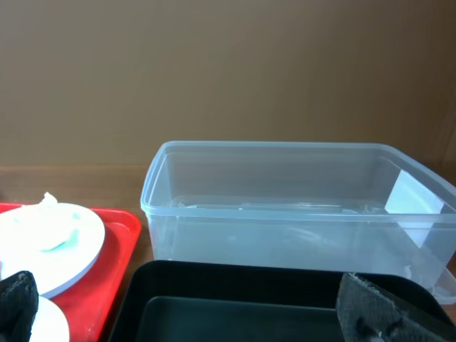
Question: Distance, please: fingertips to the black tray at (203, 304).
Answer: approximately 9.5 in

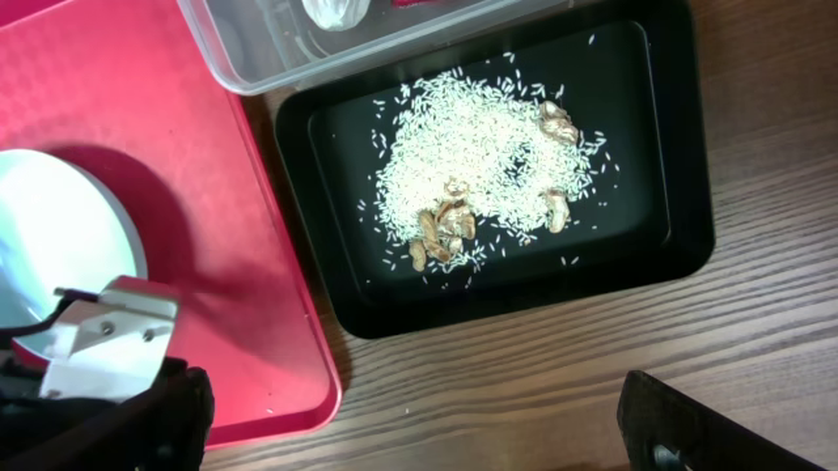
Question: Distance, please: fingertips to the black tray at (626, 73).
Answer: approximately 11.2 in

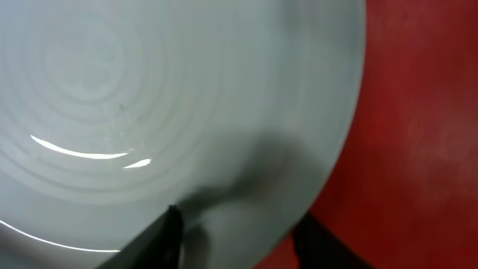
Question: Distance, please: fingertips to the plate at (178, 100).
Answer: approximately 2.1 in

